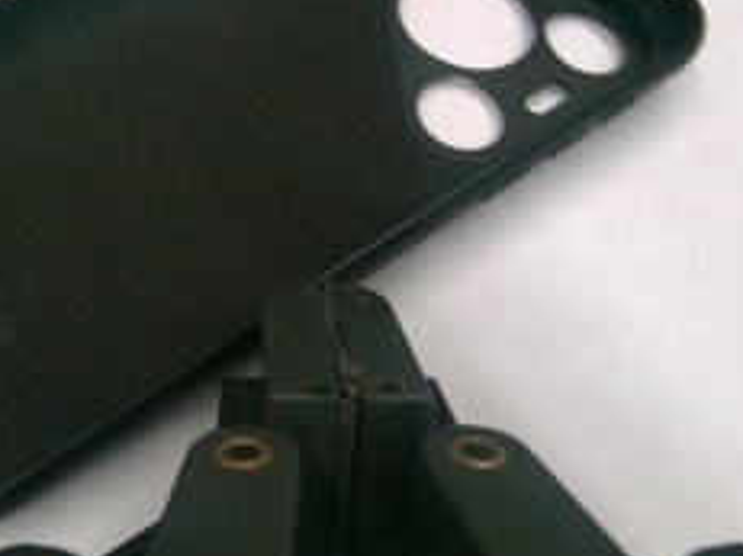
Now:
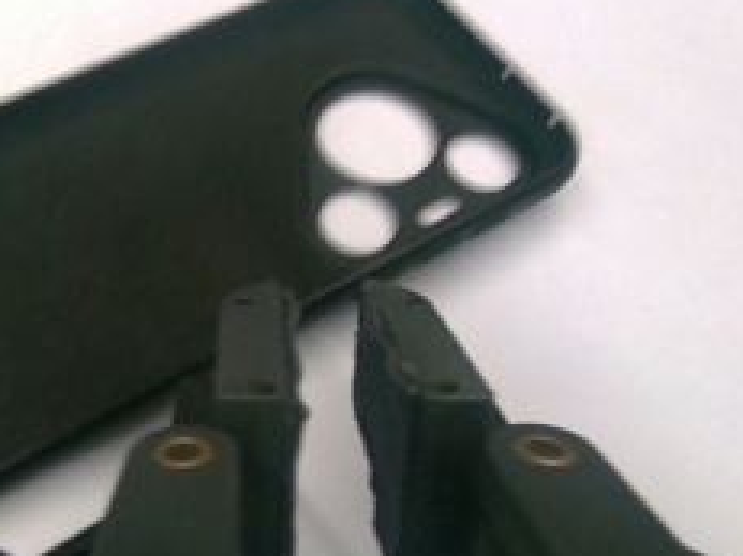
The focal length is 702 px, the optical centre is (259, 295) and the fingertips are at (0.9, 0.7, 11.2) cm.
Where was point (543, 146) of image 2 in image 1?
[657, 23]
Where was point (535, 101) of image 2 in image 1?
out of view
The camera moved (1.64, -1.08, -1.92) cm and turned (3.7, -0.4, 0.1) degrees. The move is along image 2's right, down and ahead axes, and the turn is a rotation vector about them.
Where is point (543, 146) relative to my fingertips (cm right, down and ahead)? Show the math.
Same point in image 1: (657, 23)
Lens distortion: small
With the camera's turn undone = (657, 23) rotated by (-3.7, 0.4, -0.1) degrees = (654, 72)
Shift in x = 654 − 543 = 111 px
Pixels from centre = 654 − 259 = 395 px
Depth = (focal length × move right − pixels from centre × move ahead) / shift = (702 × 1.64 − 395 × (-1.92)) / 111 = (1151.28 − (-758.4)) / 111 = 1909.68 / 111 = 17.2 cm
Right of the camera = (x − centre x) × depth / focal length = (543 − 259) × 17.2 / 702 = 7.0 cm
Down from the camera = (y − centre y) × depth / focal length = (146 − 295) × 17.2 / 702 = -3.7 cm
Offset = (right, down, depth) − fingertips = (7.0, -3.7, 17.2) − (0.9, 0.7, 11.2) = (6.1, -4.4, 6.0) cm
Between the fingers? no
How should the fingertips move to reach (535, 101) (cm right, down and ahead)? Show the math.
Same point in image 1: out of view, so can't triangulate
Depth ≈ 16.8 cm
Right of the camera = (x − centre x) × depth / focal length = (535 − 259) × 16.8 / 702 = 6.6 cm
Down from the camera = (y − centre y) × depth / focal length = (101 − 295) × 16.8 / 702 = -4.6 cm
Offset = (right, down, depth) − fingertips = (6.6, -4.6, 16.8) − (0.9, 0.7, 11.2) = (5.7, -5.3, 5.6) cm
Between the fingers? no
